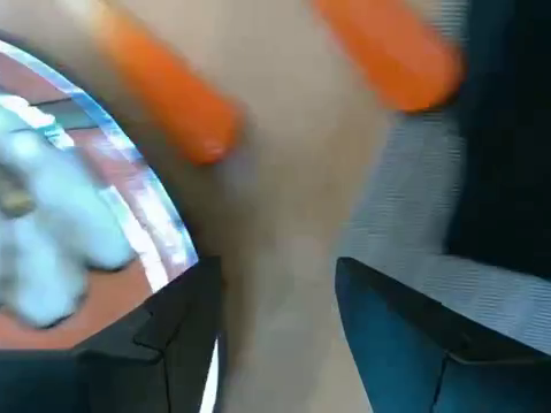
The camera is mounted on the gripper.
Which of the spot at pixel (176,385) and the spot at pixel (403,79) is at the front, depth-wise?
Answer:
The spot at pixel (176,385).
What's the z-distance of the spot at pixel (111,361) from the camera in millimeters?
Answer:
38 mm.
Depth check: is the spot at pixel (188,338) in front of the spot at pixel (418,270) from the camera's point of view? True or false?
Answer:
True.
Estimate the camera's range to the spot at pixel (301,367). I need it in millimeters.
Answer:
144 mm.
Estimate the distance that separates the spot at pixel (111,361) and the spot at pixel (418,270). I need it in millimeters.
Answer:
107 mm.
